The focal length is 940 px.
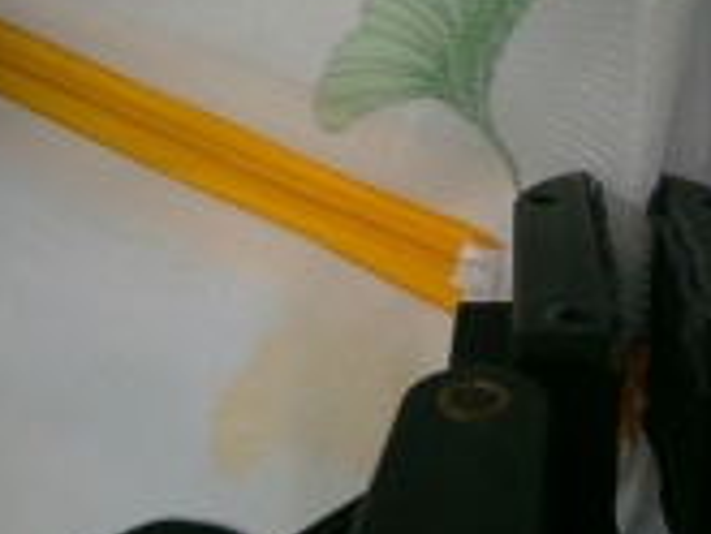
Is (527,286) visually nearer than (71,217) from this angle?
Yes

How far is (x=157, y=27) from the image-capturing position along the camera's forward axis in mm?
148

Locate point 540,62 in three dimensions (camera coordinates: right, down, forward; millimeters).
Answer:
(21, -23, 102)

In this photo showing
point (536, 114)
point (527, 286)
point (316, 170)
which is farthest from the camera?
point (316, 170)

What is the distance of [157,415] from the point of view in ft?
0.459

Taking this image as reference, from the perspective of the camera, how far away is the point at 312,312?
0.126m

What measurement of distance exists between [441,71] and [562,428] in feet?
0.173

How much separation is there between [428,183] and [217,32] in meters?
0.051

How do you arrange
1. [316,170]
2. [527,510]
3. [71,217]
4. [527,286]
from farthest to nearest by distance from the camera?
[71,217] → [316,170] → [527,286] → [527,510]

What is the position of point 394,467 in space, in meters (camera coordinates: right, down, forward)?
(0.003, 0.013, 0.064)

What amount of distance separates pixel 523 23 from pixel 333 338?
4.4 cm

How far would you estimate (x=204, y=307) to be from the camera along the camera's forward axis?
139mm

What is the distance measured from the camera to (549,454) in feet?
0.216

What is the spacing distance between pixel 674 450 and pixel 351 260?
0.049m

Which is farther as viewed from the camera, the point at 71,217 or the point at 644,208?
the point at 71,217

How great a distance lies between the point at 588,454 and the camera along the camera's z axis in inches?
2.95

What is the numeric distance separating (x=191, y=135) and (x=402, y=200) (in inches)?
1.72

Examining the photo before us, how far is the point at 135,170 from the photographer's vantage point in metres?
0.146

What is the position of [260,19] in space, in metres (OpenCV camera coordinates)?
(-0.014, -0.037, 0.140)

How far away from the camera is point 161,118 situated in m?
0.145

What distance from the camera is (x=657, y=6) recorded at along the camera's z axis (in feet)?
0.299

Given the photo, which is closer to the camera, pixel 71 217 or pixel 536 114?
pixel 536 114

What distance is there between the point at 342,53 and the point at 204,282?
3.8 cm
